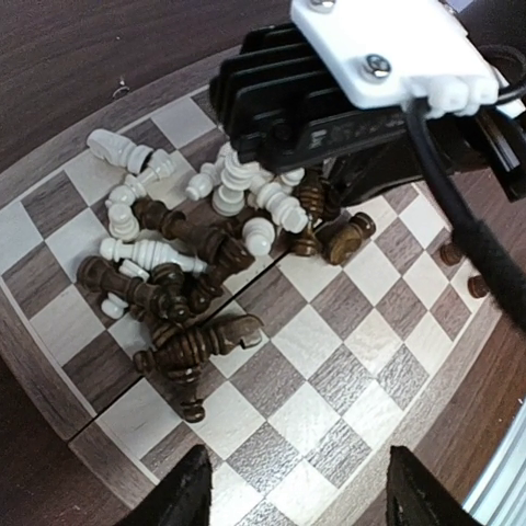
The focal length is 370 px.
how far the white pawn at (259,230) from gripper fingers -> 0.114 m.
